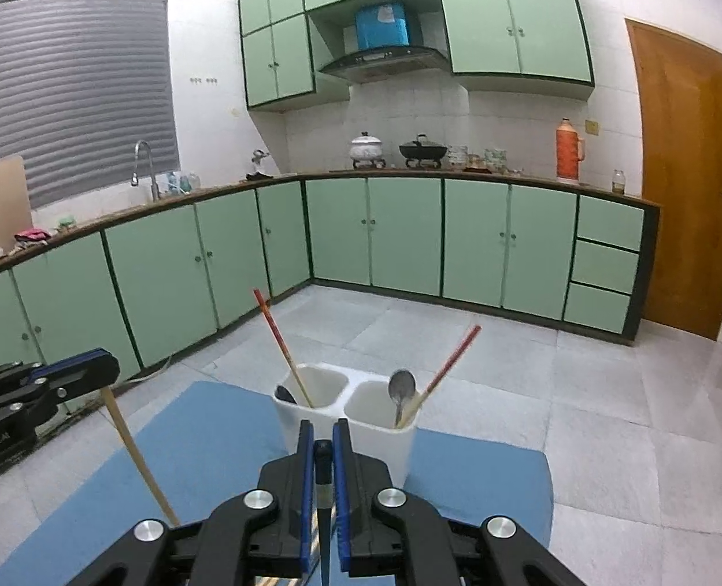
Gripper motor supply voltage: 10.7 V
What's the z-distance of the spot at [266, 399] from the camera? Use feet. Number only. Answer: 1.7
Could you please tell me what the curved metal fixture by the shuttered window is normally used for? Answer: Dispensing water at a sink
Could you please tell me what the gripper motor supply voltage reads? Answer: The gripper motor supply voltage reads 10.7 V.
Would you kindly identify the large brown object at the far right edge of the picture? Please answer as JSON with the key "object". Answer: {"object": "door"}
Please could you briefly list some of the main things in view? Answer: Cabinets, faucet, pots, range hood, door, utensil holder, mat
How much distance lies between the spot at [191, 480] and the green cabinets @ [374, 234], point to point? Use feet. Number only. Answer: 6.3
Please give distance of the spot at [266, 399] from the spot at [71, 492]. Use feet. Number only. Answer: 3.2
